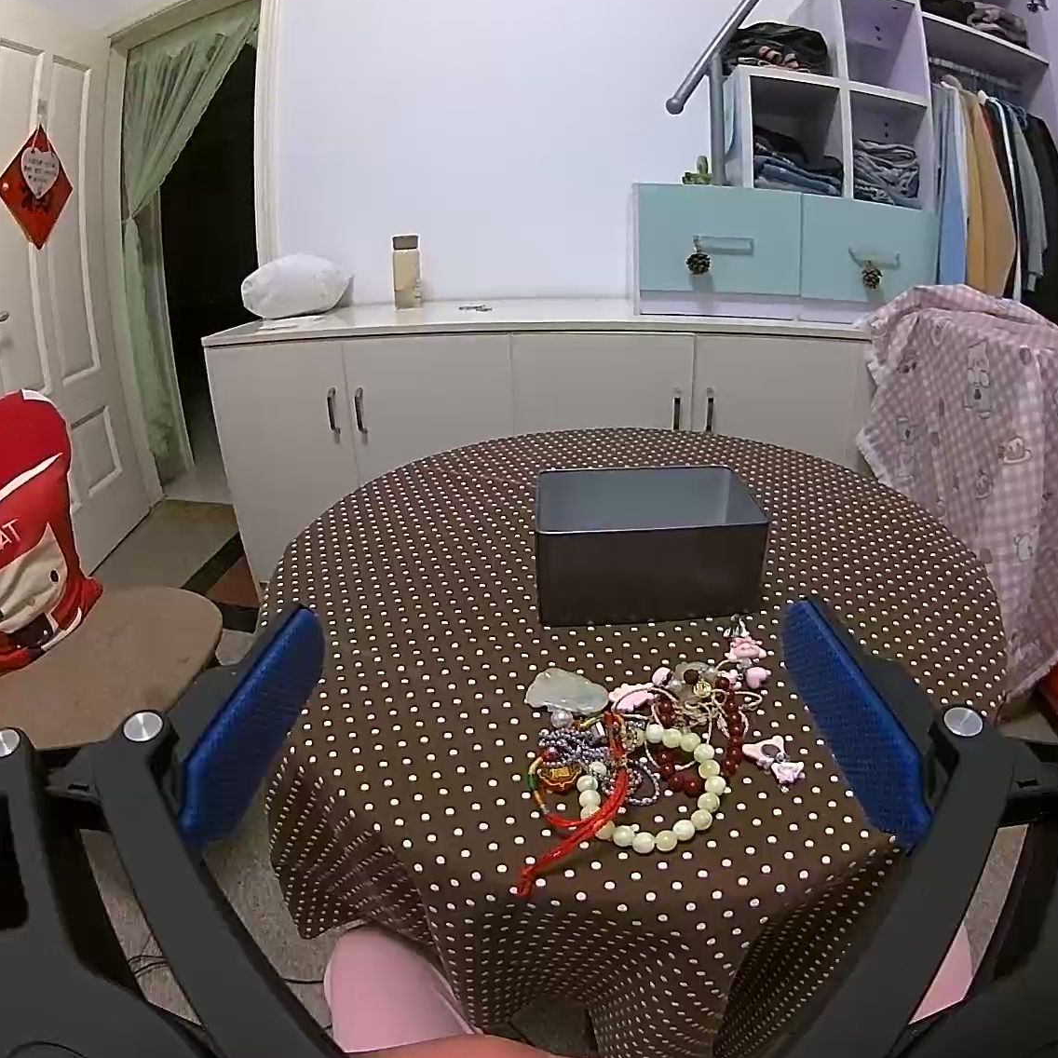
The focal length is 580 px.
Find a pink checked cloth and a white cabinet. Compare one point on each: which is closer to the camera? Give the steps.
Pink checked cloth: at (1044, 443), depth ≈ 64.9 cm
White cabinet: at (532, 381), depth ≈ 117.5 cm
Depths: 64.9 < 117.5
Closer: pink checked cloth
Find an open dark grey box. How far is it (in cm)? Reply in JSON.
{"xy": [648, 541], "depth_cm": 32.3}
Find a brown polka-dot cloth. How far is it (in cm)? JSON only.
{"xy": [421, 613], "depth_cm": 35.4}
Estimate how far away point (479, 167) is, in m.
1.45
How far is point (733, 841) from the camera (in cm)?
19.1
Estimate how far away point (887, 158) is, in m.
1.09
